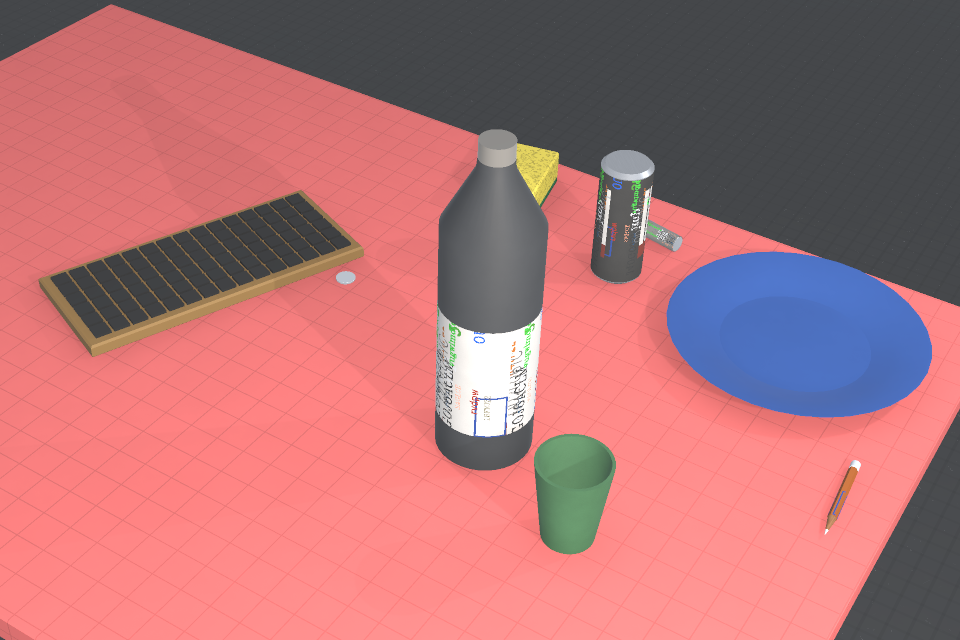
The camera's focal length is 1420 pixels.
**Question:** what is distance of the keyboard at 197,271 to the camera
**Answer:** About 4.7 feet.

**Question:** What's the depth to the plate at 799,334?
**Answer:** About 4.6 feet.

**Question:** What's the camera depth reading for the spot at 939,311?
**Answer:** About 4.7 feet.

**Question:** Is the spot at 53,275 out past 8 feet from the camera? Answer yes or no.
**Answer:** No.

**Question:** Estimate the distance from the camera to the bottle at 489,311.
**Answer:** About 3.7 feet.

